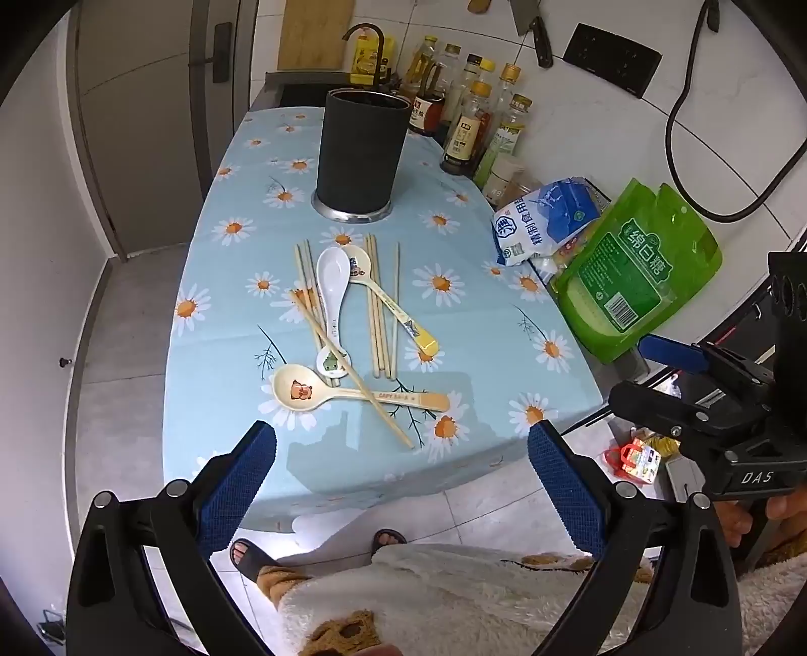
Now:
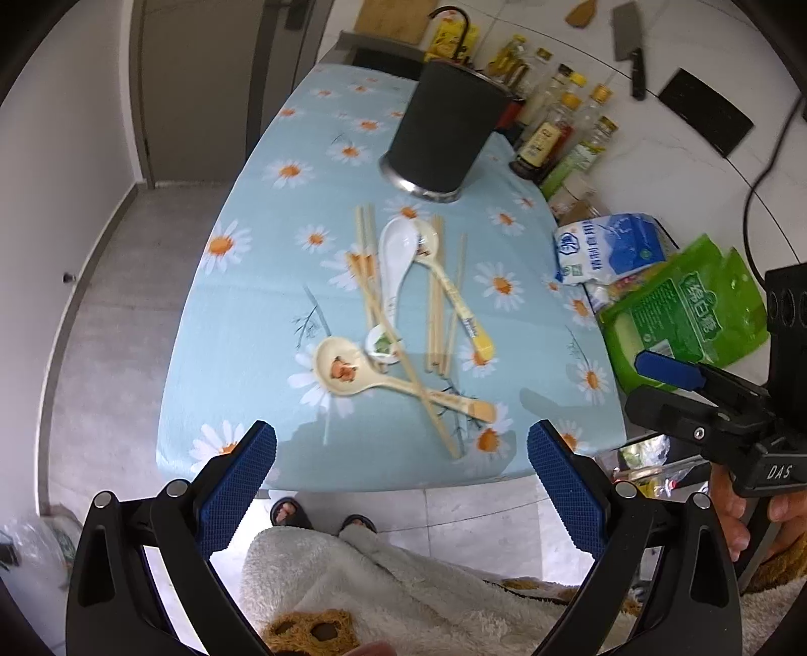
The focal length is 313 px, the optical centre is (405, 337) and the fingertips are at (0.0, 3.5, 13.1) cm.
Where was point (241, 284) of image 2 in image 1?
[208, 338]
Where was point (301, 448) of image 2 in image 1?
[278, 461]
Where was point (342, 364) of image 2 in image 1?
[299, 386]
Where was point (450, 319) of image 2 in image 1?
[391, 326]
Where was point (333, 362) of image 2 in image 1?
[291, 386]
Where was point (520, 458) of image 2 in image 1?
[482, 439]
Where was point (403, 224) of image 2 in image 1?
[334, 253]
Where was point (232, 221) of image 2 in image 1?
[192, 285]
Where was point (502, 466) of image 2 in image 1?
[465, 448]
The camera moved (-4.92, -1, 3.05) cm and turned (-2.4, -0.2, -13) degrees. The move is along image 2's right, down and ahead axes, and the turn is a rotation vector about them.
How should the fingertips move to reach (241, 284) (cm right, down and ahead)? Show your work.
Same point in image 1: (208, 338)
Lens distortion: too large to triangulate
Estimated depth ≈ 23.0 cm
Right of the camera ≈ -13.6 cm
Down from the camera ≈ -4.4 cm
Offset = (right, down, depth) - fingertips = (-13.6, -4.4, 23.0) - (0.0, 3.5, 13.1) = (-13.6, -7.9, 9.9) cm
Between the fingers? no
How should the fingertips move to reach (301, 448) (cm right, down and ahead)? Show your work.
Same point in image 1: (278, 461)
Lens distortion: too large to triangulate
Estimated depth ≈ 19.3 cm
Right of the camera ≈ -7.0 cm
Down from the camera ≈ 7.4 cm
Offset = (right, down, depth) - fingertips = (-7.0, 7.4, 19.3) - (0.0, 3.5, 13.1) = (-7.0, 3.9, 6.2) cm
Between the fingers? no
